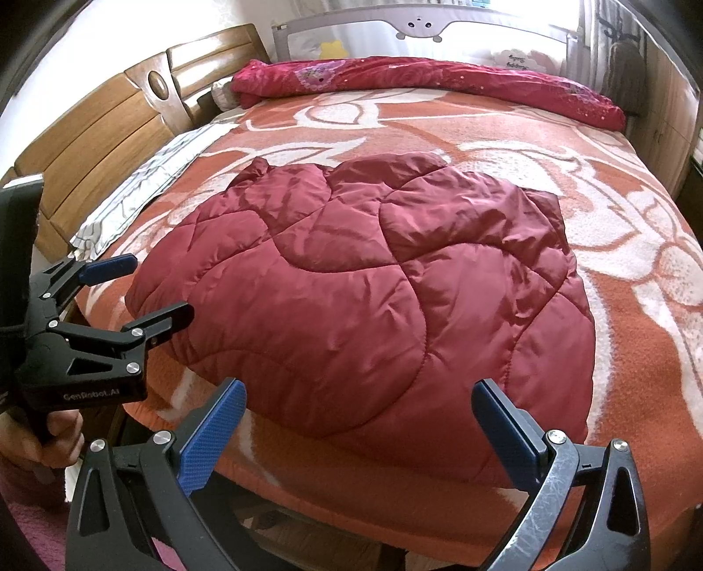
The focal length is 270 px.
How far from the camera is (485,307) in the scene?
16.7cm

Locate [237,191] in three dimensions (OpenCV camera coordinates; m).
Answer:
(-0.167, -0.154, 0.329)

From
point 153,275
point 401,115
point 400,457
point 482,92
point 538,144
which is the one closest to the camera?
point 400,457

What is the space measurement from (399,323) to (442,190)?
151mm

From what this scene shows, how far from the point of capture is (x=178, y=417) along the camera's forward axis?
0.931 feet

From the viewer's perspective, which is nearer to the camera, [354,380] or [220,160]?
[354,380]

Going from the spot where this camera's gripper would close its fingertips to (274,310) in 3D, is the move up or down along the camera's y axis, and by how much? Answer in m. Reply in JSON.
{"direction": "up", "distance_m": 0.031}

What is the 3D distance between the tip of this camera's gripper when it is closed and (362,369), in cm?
2.9

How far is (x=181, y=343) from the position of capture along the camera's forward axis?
0.667 feet

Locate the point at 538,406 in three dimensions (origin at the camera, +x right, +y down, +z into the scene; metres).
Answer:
(0.114, 0.066, 0.133)

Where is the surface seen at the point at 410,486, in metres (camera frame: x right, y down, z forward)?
(0.046, 0.158, 0.189)

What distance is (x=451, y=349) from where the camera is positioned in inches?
6.15

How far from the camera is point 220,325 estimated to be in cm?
18.7

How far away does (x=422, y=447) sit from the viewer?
14.2 cm

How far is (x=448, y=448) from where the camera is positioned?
13.7 cm

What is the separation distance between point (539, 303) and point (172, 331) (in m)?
0.253

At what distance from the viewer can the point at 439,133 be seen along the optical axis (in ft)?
1.692

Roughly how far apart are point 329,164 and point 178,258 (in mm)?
361

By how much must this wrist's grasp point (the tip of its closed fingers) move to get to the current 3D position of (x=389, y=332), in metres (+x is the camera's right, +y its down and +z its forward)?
(0.019, -0.018, 0.037)

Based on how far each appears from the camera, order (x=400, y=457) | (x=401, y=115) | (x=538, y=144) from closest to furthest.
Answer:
(x=400, y=457) < (x=538, y=144) < (x=401, y=115)

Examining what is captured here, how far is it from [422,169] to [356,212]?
0.336ft

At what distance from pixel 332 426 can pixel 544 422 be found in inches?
5.40

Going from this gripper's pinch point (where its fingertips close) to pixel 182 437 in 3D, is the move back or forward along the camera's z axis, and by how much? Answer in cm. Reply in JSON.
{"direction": "back", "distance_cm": 6.4}

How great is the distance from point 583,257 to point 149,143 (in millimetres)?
1478

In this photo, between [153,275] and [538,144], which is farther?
[538,144]

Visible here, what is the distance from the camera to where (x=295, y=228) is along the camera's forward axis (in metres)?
0.235
